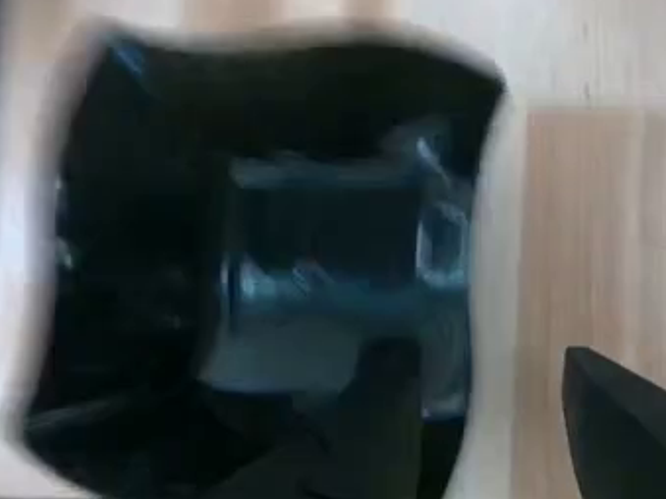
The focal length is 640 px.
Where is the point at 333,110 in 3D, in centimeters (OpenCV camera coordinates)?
(0.1, -3.0, 14.2)

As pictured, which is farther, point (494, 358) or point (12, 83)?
point (12, 83)

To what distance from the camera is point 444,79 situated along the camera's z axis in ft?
0.44

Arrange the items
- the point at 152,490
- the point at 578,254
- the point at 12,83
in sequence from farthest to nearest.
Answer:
1. the point at 12,83
2. the point at 152,490
3. the point at 578,254

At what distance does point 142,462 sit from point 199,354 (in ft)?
0.09

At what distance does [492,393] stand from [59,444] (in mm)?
99

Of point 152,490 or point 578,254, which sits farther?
point 152,490

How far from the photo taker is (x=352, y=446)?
6.9 cm

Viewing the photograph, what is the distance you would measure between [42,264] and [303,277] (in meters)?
0.07

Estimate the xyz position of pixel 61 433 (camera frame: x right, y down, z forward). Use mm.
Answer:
(-61, 42, 155)

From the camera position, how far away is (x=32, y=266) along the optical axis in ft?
0.57

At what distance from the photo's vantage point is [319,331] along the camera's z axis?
0.444 ft

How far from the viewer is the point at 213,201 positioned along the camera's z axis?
0.15 m

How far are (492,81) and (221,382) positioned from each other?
8.7 cm

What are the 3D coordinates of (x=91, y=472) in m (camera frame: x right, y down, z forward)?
(-0.053, 0.050, 0.150)

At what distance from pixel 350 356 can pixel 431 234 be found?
3.0 centimetres

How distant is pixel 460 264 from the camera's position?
0.424 ft

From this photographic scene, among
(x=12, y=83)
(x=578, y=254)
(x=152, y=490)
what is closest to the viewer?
(x=578, y=254)

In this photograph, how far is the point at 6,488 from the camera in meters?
0.17

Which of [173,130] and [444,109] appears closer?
[444,109]

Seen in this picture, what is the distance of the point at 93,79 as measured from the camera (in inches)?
6.57

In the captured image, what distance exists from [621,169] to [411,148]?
0.04m

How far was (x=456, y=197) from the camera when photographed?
0.13m
